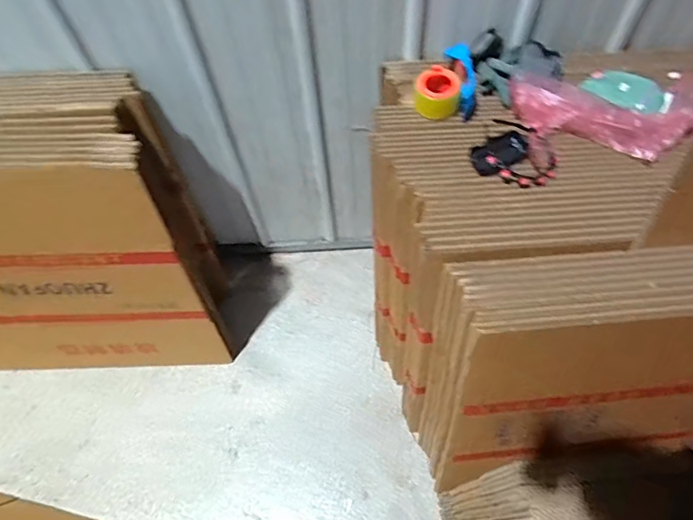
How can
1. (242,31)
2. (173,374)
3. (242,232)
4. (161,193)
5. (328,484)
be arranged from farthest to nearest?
(242,232)
(173,374)
(328,484)
(161,193)
(242,31)

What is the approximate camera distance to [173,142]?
3.926 ft

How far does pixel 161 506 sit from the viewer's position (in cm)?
120.9

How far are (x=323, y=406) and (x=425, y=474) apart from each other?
343mm

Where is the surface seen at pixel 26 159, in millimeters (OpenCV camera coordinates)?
(-569, -180, 877)

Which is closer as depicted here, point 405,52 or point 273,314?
point 405,52

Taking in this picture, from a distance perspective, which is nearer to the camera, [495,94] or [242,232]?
[495,94]

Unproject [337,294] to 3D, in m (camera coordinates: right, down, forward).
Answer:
(-0.027, 0.116, 1.591)

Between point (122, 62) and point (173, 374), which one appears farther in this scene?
point (173, 374)

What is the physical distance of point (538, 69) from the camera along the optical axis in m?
1.02

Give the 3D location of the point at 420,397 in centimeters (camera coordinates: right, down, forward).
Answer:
(18.1, 33.5, 111.6)

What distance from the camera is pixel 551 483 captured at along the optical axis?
21.06 inches

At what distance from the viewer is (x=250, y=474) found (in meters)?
1.23

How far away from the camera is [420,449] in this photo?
127.2 centimetres

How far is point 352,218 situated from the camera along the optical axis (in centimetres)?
157.1

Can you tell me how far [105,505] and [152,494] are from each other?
112mm

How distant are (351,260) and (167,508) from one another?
90.7 cm

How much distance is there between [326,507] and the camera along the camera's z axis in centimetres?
119.9

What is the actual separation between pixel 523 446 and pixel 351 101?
0.91 m

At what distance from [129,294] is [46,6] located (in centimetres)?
61.3

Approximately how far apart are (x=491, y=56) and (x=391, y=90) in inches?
10.40

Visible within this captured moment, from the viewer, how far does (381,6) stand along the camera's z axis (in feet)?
3.14

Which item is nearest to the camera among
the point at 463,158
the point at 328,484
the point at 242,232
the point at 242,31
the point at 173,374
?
the point at 463,158
